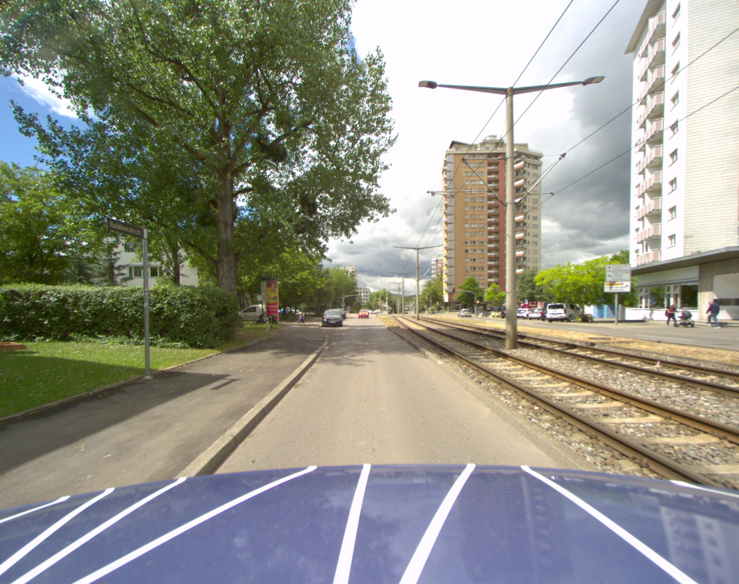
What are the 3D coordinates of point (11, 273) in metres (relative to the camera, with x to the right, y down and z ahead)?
(-24.72, -1.25, 21.18)

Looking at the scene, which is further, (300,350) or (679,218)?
(679,218)

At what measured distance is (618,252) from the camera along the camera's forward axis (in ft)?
220

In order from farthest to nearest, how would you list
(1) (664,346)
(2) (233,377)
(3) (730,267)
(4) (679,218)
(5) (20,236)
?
(4) (679,218)
(5) (20,236)
(3) (730,267)
(1) (664,346)
(2) (233,377)

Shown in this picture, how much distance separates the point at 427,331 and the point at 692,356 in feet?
49.8

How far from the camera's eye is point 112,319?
31.0 feet

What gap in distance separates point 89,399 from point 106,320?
19.1 feet

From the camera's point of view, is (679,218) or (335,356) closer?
(335,356)

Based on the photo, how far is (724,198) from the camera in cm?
2820

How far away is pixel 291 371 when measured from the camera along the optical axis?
764cm

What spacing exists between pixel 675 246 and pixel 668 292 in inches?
319

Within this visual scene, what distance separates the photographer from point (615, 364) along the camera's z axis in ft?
30.8

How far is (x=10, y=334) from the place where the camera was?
32.5 feet

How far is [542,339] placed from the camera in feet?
50.3

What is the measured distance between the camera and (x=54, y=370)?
20.8ft

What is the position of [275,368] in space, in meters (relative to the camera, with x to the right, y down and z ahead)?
(-2.49, 2.03, 8.02)

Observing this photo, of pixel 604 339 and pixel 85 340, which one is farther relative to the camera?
pixel 604 339

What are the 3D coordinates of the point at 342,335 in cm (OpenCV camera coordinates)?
(-168, 269, 1875)

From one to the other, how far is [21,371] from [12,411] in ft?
8.42

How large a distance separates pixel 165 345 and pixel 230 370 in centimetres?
330

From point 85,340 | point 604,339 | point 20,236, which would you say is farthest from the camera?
point 20,236

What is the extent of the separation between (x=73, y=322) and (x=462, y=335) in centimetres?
1783

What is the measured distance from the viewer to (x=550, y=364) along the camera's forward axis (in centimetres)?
933
